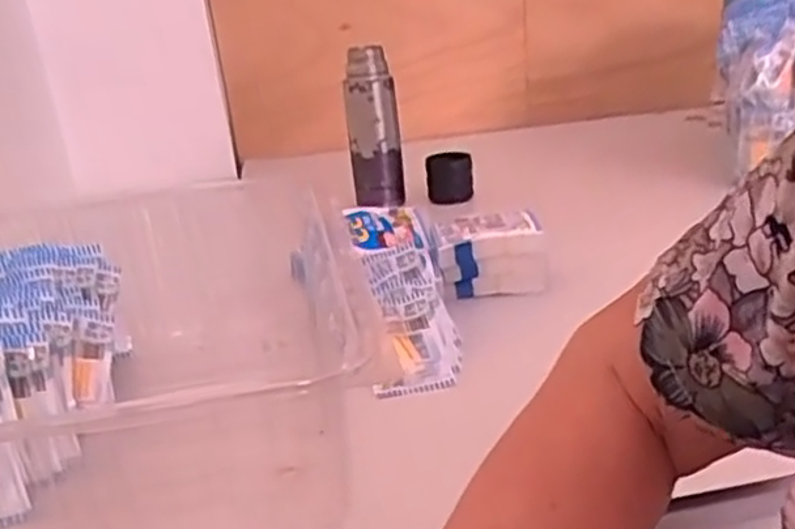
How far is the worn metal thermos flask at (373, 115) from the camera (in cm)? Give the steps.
Edge pixels: (363, 45), (382, 207)
True size ~ 21.8 cm
Size in pixels = sqrt((382 - 363)**2 + (207 - 45)**2) = 163 px
Focal length ~ 840 px
Distance from the camera = focal length * true size / size in pixels = 840 * 21.8 / 163 = 112.3 cm
